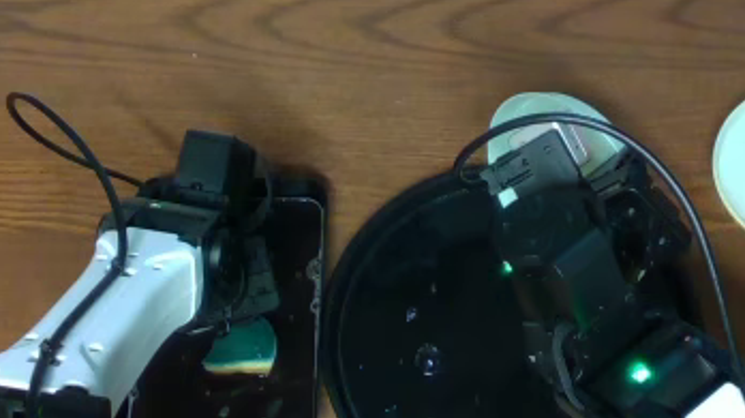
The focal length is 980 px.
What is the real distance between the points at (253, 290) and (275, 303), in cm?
2.1
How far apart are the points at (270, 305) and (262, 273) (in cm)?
2.8
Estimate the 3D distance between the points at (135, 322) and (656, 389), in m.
0.293
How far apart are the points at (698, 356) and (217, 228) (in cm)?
32.0
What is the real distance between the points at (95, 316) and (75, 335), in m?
0.021
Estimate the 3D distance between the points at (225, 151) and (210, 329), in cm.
17.9
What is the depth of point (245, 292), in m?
0.817
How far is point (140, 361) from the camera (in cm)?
56.6
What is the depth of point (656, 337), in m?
0.573
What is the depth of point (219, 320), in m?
0.819
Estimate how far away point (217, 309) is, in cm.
77.6
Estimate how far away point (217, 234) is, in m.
0.663
